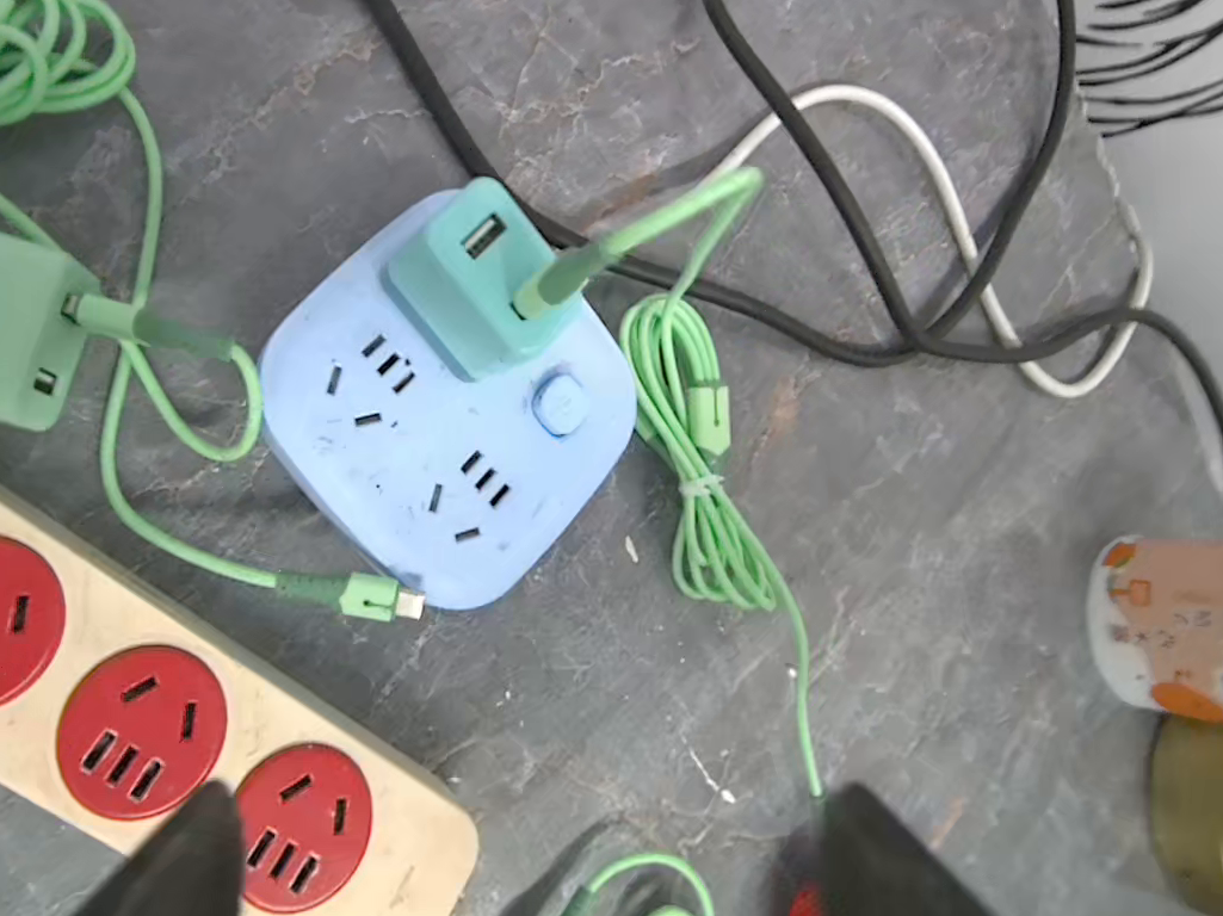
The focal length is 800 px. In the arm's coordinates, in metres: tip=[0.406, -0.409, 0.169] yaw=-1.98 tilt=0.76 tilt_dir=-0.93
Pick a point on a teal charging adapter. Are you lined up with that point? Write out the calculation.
Teal charging adapter: at (480, 283)
Where the gripper would land, going straight down: (304, 629)
Offset right in the image ≈ 0.023 m
Offset up in the image ≈ 0.082 m
Image right, in the arm's axes = (cos(yaw), sin(yaw)) = (cos(-1.98), sin(-1.98)) = (-0.398, -0.917)
Image up, in the arm's axes = (-sin(yaw), cos(yaw)) = (0.917, -0.398)
Move = offset right × image right + offset up × image up = 0.023 × (-0.398, -0.917) + 0.082 × (0.917, -0.398) = (0.066, -0.054) m
New position = tip + move = (0.406, -0.409) + (0.066, -0.054) = (0.472, -0.463) m
Length of the move = √(0.066² + (-0.054)²) = 0.085 m
Lined up (within 0.02 m)? 0.085 ≥ 0.02, so no
